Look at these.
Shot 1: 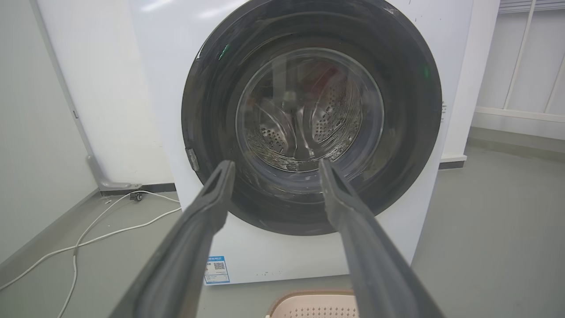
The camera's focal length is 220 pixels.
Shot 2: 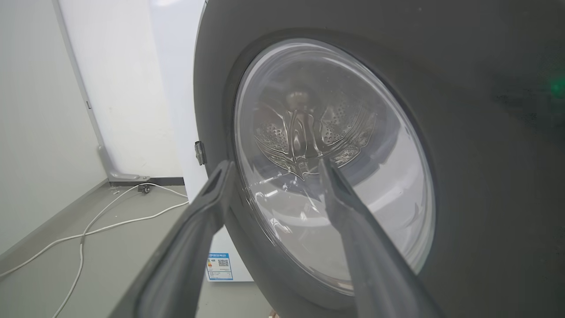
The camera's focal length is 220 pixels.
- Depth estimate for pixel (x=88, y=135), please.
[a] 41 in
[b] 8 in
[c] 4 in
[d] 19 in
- a
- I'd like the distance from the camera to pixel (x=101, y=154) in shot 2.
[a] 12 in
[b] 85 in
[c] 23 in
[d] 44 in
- d
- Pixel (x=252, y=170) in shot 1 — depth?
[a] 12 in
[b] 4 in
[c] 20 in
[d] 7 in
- c
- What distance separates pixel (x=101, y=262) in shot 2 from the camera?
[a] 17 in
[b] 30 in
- b
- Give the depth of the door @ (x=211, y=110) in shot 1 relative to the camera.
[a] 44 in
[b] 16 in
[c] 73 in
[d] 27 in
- b
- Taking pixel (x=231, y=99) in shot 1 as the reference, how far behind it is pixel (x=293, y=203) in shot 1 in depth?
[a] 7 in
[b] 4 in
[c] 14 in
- b
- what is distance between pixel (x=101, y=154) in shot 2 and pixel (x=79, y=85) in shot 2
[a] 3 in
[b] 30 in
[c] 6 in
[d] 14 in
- d
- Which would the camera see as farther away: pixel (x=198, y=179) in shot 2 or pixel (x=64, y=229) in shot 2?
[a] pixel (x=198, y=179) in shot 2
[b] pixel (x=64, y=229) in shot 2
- b
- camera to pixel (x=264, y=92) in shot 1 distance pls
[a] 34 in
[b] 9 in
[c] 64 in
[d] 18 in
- d
